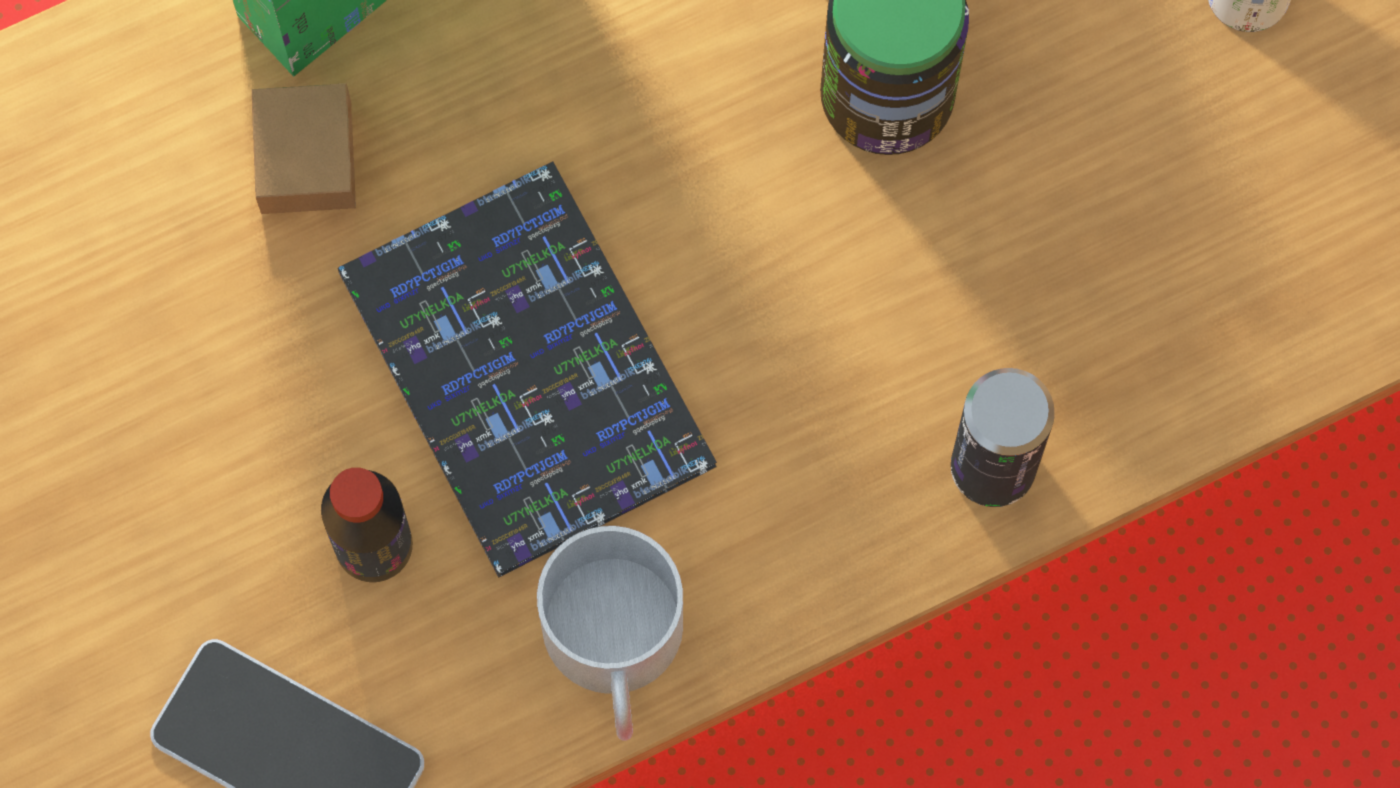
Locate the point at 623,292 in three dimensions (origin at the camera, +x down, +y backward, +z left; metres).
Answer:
(-0.063, -2.405, 0.048)

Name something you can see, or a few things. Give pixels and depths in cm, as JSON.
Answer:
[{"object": "box", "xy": [303, 148], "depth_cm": 240.6}, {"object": "book", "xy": [526, 368], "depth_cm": 239.1}]

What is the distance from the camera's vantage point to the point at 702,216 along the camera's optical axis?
7.973 ft

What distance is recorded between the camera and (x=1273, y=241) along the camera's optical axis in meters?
2.43

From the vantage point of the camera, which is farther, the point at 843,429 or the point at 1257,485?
the point at 1257,485

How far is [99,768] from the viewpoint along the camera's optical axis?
2335 millimetres

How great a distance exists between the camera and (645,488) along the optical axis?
7.777 feet

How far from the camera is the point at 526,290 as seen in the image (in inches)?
94.68

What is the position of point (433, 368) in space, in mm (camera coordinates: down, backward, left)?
(-16, -2391, 165)

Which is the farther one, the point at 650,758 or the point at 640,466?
the point at 650,758

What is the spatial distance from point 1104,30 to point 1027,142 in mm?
91

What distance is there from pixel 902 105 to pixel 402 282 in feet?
1.09

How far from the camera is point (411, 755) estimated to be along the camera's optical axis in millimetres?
2329

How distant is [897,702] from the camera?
296.8 cm

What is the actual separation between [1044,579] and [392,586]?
30.56 inches

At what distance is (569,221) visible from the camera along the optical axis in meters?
2.42

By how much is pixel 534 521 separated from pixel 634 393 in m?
0.10

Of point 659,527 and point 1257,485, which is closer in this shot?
point 659,527
